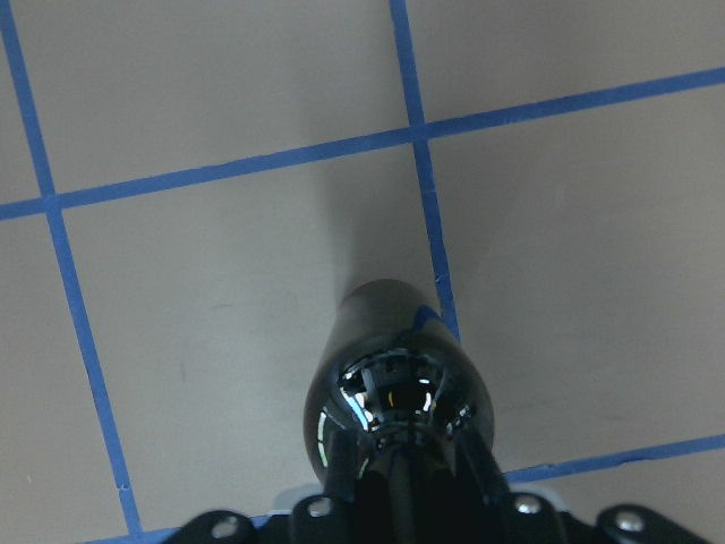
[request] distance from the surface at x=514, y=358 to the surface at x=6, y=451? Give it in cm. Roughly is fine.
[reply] approx 36 centimetres
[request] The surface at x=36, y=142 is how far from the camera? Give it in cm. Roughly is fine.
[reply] The surface at x=36, y=142 sits about 33 centimetres away.
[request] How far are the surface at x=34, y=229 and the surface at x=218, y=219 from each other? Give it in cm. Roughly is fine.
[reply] I get 12 centimetres.
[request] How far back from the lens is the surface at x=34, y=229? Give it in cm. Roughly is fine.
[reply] Roughly 34 centimetres.
